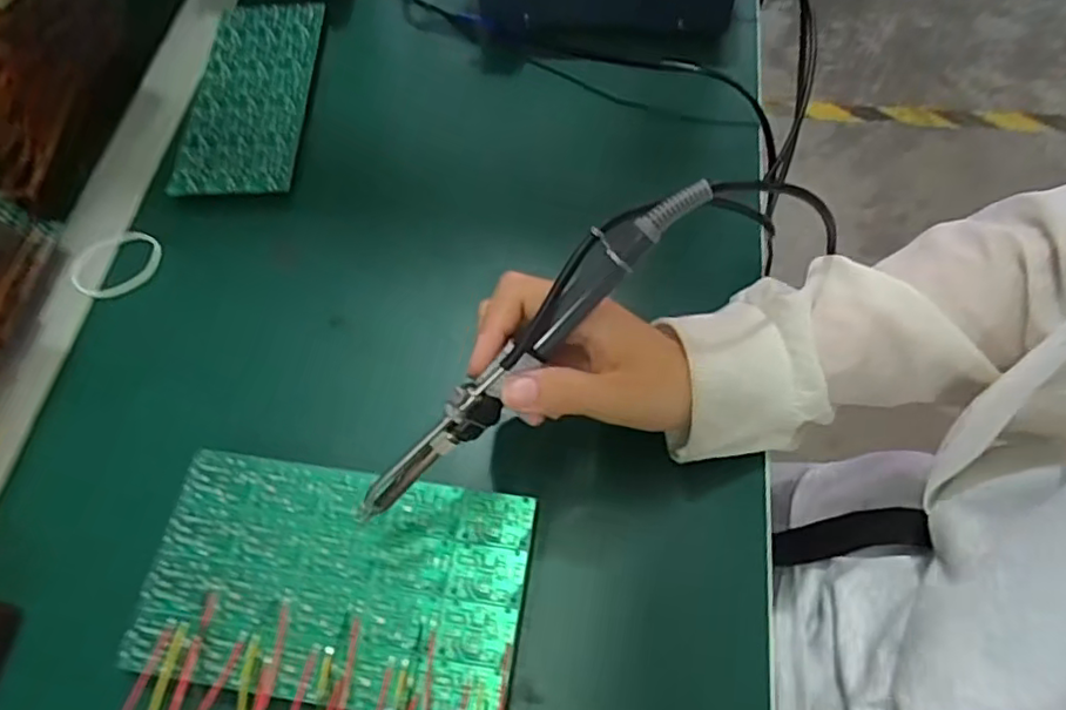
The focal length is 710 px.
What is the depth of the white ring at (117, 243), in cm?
43.9
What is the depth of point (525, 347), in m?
0.29
